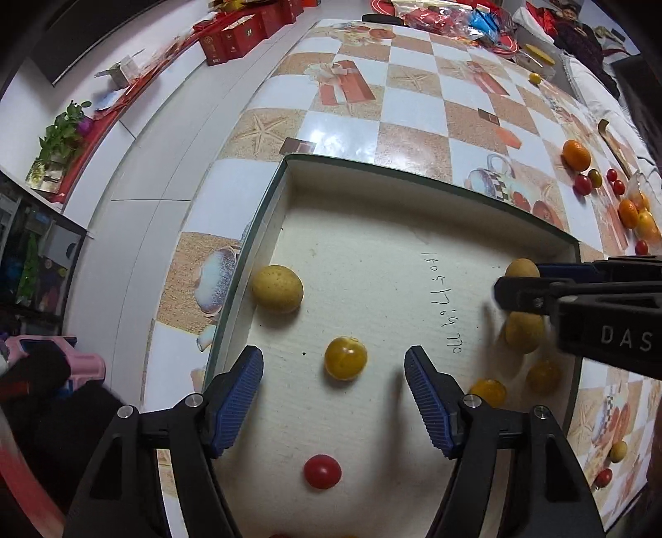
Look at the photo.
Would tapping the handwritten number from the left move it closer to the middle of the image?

no

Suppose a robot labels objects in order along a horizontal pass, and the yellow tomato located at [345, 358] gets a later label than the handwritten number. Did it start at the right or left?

right

